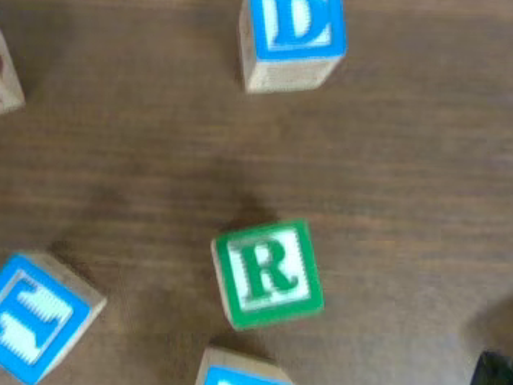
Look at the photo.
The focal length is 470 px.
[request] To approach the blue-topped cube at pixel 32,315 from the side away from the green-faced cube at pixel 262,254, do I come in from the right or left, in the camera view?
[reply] Left
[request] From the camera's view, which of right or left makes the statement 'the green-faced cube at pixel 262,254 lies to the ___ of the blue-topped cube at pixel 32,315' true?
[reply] Right
